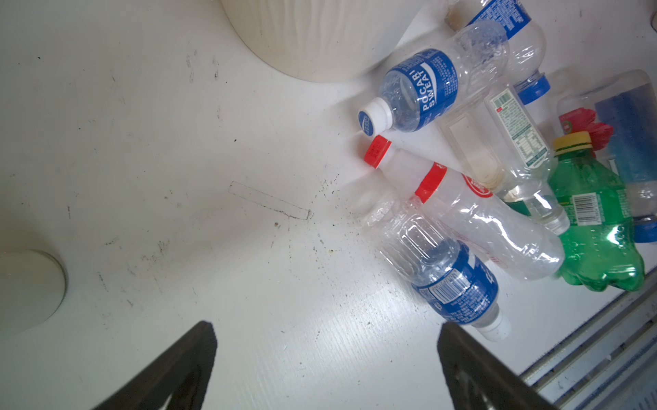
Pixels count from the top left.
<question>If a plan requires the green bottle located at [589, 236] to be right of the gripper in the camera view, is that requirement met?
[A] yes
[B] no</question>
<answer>[A]</answer>
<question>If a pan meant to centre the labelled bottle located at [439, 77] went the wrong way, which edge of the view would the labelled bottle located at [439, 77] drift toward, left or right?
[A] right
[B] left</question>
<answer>[A]</answer>
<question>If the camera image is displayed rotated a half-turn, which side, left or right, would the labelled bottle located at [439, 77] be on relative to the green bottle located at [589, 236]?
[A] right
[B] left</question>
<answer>[A]</answer>
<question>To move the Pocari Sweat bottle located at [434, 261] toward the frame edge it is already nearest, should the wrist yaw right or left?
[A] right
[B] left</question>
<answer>[B]</answer>
